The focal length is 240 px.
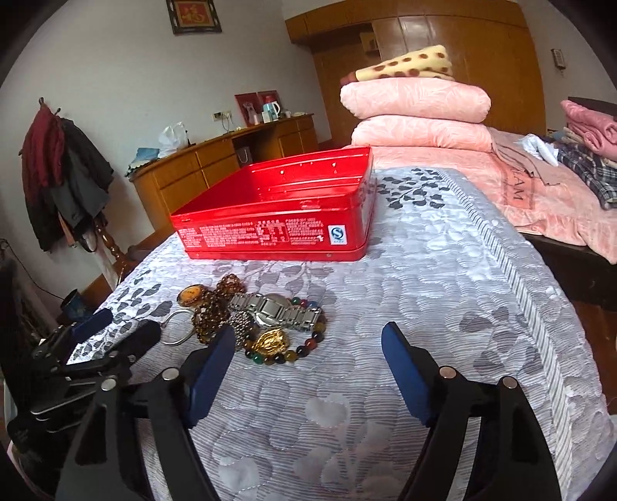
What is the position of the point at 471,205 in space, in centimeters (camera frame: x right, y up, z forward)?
(22.3, 7.8, 26.2)

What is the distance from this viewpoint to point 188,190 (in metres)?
1.509

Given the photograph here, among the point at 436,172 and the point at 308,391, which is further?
the point at 436,172

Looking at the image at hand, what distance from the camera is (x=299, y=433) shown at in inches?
4.10

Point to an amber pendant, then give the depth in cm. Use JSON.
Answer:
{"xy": [190, 296], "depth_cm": 21.8}

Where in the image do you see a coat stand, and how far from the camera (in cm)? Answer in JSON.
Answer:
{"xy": [110, 242], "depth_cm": 115.7}

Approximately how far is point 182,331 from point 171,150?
176.5cm

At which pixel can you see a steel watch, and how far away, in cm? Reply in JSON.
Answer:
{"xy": [274, 310], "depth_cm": 17.5}

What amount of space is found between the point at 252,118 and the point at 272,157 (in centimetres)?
66.3

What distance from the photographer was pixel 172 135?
1365 millimetres

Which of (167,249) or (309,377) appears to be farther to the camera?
(167,249)

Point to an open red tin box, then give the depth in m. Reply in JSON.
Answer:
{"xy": [277, 219], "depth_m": 0.221}

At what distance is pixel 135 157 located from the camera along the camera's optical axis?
4.436 ft

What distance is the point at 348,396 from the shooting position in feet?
0.389

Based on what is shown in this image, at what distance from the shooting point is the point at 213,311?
7.62 inches

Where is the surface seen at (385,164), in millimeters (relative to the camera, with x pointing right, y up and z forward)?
(267, 340, 746)

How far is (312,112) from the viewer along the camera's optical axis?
10.929 feet

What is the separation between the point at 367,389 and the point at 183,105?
8.188 ft

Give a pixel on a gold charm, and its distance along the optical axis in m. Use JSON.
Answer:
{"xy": [275, 345], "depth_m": 0.155}

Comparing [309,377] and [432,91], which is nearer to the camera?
[309,377]

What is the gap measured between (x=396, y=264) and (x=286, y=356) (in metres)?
0.125

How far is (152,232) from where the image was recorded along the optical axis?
1.697m
